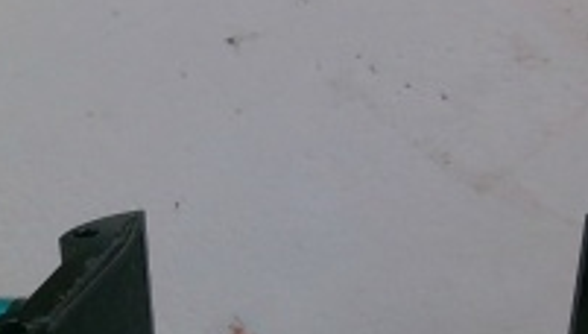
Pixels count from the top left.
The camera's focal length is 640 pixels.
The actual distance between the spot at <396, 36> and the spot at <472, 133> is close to 6.2 centimetres.
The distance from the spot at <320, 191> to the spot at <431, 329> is 5.9 centimetres.
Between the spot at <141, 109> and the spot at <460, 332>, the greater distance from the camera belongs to the spot at <141, 109>.
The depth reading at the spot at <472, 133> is 22.3 centimetres.
